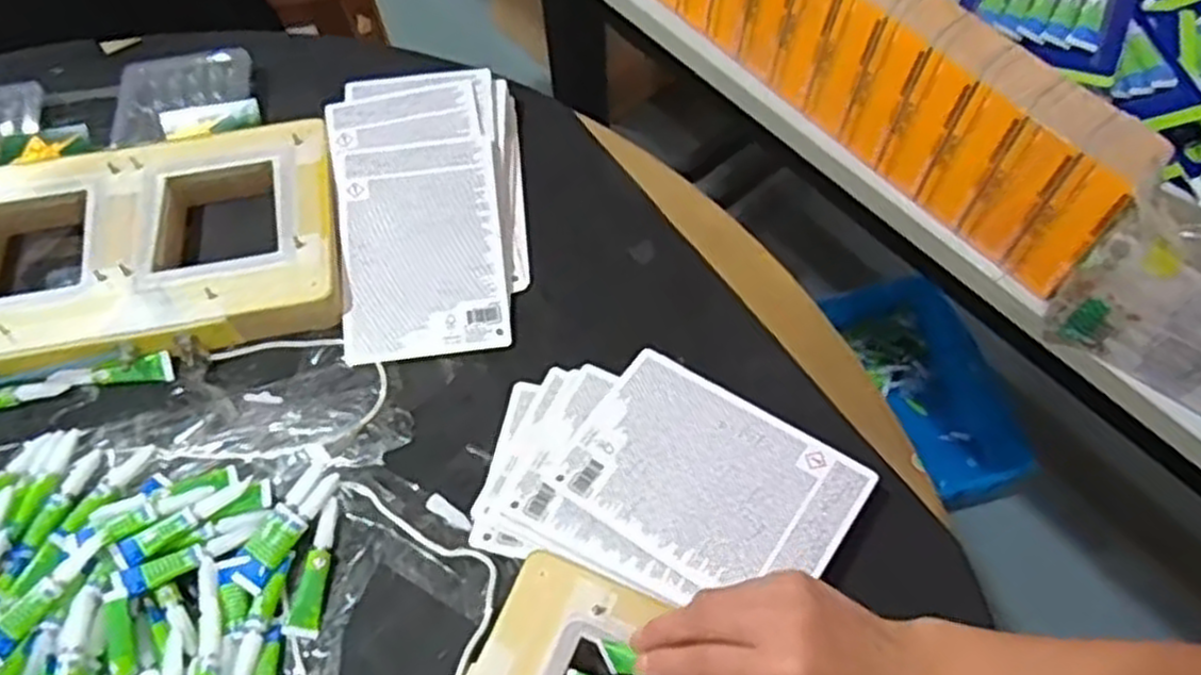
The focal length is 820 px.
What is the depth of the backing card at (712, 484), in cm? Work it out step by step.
Edges: (592, 410), (832, 557)
Actual size ≈ 17.1 cm
Size in pixels = √((832 − 592)² + (557 − 410)²) = 281 px
Distance from the camera = focal length × actual size ÷ size in pixels = 820 × 17.1 ÷ 281 = 49.9 cm
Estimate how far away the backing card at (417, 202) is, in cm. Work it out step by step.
Edges: (408, 87), (430, 357)
Actual size ≈ 19.9 cm
Size in pixels = √((430 − 408)² + (357 − 87)²) = 271 px
Distance from the camera = focal length × actual size ÷ size in pixels = 820 × 19.9 ÷ 271 = 60.2 cm
